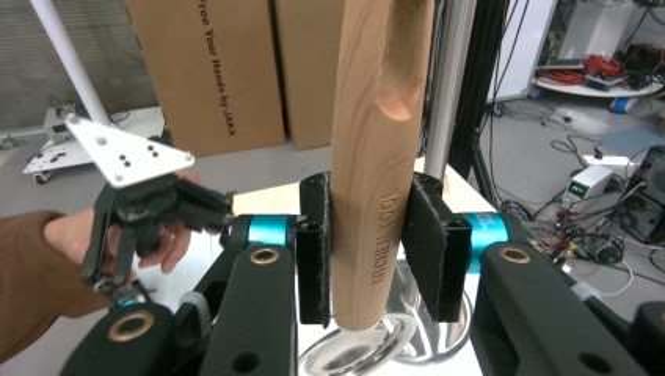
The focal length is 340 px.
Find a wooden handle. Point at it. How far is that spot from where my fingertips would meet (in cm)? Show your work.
Where the fingertips would meet: pixel (359, 207), depth ≈ 11.2 cm
Wooden handle: pixel (363, 209), depth ≈ 9.4 cm
Ahead = object depth − fingertip depth = 9.4 − 11.2 = -1.8 cm
Right of the fingertips ≈ 0.0 cm
Down from the fingertips ≈ -0.1 cm
Distance = √(ahead² + right² + down²) = √((-1.8)² + 0.0² + (-0.1)²) = 1.8 cm
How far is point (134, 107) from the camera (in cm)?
246.8
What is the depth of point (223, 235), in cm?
32.3
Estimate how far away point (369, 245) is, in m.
0.103
